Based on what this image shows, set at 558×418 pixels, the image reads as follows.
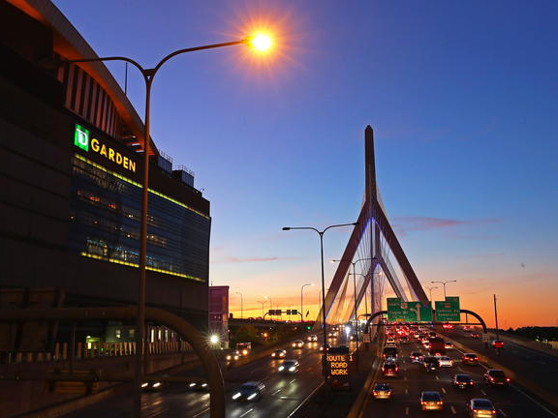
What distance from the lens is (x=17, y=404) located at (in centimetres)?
3621

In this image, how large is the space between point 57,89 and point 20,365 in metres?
35.1

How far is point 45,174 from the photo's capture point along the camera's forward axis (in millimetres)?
60914

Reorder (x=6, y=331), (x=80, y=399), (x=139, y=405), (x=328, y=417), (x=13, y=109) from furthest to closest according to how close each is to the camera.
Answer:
1. (x=13, y=109)
2. (x=80, y=399)
3. (x=328, y=417)
4. (x=6, y=331)
5. (x=139, y=405)

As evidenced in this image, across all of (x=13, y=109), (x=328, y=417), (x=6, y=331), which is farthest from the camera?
(x=13, y=109)

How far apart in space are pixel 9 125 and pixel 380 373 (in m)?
47.0

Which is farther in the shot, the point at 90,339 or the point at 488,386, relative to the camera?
the point at 90,339

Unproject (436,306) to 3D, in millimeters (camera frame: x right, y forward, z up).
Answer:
(19093, 65321, -11815)

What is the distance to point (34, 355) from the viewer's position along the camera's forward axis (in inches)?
1797

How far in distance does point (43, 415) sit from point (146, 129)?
90.8ft

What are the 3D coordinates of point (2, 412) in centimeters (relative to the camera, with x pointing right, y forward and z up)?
(-1823, 3502, -1344)

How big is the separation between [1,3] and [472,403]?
6283 cm

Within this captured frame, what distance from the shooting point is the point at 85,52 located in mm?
76556

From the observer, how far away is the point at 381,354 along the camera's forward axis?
77.9 metres

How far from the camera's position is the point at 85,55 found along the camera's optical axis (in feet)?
252

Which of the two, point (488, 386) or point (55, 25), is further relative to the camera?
point (55, 25)

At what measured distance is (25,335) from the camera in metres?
16.2

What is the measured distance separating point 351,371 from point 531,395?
14.3 metres

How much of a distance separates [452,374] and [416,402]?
20436 mm

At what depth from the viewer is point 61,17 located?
69793 millimetres

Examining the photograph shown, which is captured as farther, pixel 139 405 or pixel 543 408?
pixel 543 408

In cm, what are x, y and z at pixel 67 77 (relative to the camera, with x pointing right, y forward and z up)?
(-2949, 7415, 1828)

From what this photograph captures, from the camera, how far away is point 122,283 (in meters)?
78.3
